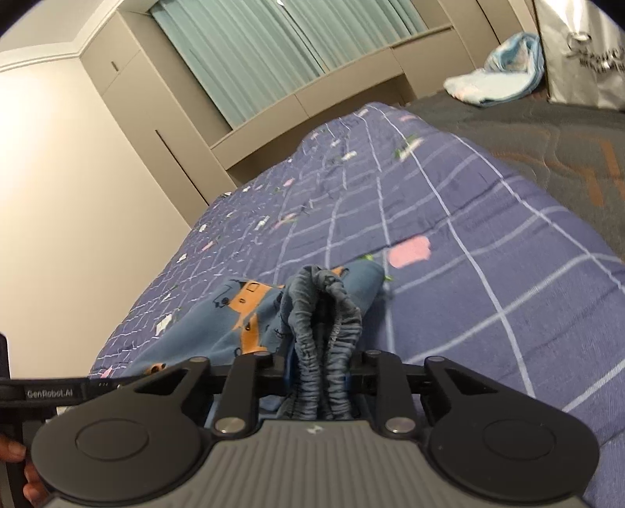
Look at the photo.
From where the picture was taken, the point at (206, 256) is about 66.5 cm away.
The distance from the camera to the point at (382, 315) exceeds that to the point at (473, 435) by 14.2 cm.
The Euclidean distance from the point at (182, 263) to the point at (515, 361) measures 80.3 cm.
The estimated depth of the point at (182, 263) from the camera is 75.6 cm.
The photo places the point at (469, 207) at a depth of 23.3 cm.
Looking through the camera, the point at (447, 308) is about 16.0 cm away.
